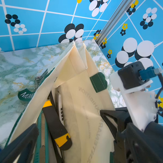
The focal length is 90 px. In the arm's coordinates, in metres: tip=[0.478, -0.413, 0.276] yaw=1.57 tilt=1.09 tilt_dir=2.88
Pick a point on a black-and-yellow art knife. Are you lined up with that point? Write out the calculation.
Black-and-yellow art knife: at (56, 127)
Spot straight below the gripper: (46, 134)
Gap right in the image ≈ 0.025 m
Gap up in the image ≈ 0.018 m
Image right, in the arm's axes = (cos(yaw), sin(yaw)) = (cos(1.57), sin(1.57)) = (0.001, 1.000)
Image up, in the arm's axes = (-sin(yaw), cos(yaw)) = (-1.000, 0.001)
Move = gap right × image right + gap up × image up = 0.025 × (0.001, 1.000) + 0.018 × (-1.000, 0.001) = (-0.018, 0.025) m
Goal = tip + move = (0.478, -0.413) + (-0.018, 0.025) = (0.460, -0.388) m
Distance to move = √((-0.018)² + 0.025²) = 0.031 m
Lined up (within 0.02 m)? 0.031 ≥ 0.02, so no
